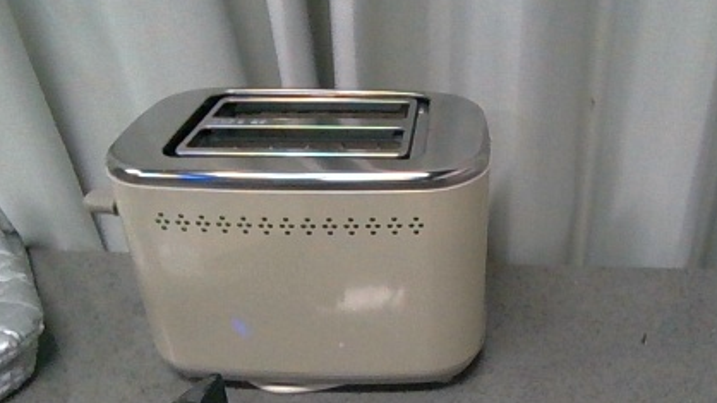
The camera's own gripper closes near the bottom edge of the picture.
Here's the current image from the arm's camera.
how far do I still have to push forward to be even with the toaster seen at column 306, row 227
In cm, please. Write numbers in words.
Twenty-nine centimetres.

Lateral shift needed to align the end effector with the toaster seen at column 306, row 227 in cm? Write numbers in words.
Nine centimetres left.

